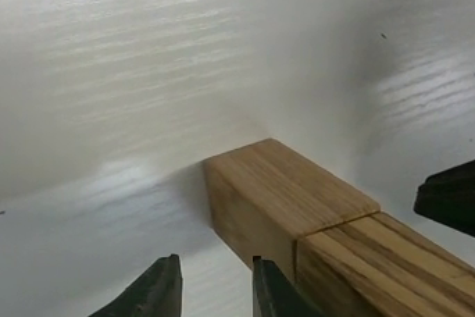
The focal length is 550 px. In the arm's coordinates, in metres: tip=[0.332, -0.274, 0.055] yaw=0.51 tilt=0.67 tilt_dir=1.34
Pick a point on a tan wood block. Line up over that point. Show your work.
Tan wood block: pixel (271, 196)
Where the gripper would land: (153, 207)
Offset right in the image ≈ 0.024 m
Offset up in the image ≈ 0.013 m
Image right, in the arm's axes = (cos(yaw), sin(yaw)) = (cos(0.51), sin(0.51)) = (0.873, 0.488)
Image up, in the arm's axes = (-sin(yaw), cos(yaw)) = (-0.488, 0.873)
Move = offset right · image right + offset up · image up = 0.024 · (0.873, 0.488) + 0.013 · (-0.488, 0.873) = (0.015, 0.023) m
Goal = tip + move = (0.332, -0.274) + (0.015, 0.023) = (0.347, -0.251) m
Length of the move = √(0.015² + 0.023²) = 0.027 m
Lined up before the move (within 0.02 m)? 0.027 ≥ 0.02, so no
